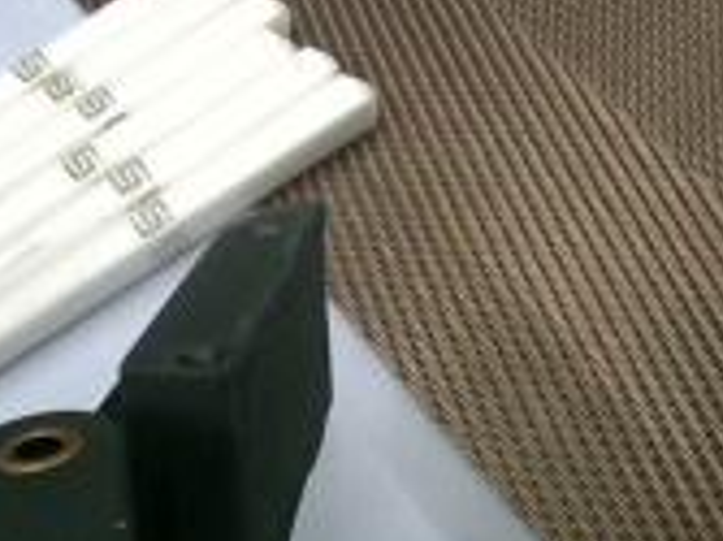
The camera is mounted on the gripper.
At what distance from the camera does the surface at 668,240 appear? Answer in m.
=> 0.124 m
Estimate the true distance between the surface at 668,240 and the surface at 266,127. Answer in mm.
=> 59 mm
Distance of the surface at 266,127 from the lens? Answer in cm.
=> 13.8 cm
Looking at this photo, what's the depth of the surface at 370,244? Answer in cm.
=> 13.3 cm
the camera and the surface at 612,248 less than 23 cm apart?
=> yes
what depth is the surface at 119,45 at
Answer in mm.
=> 149 mm
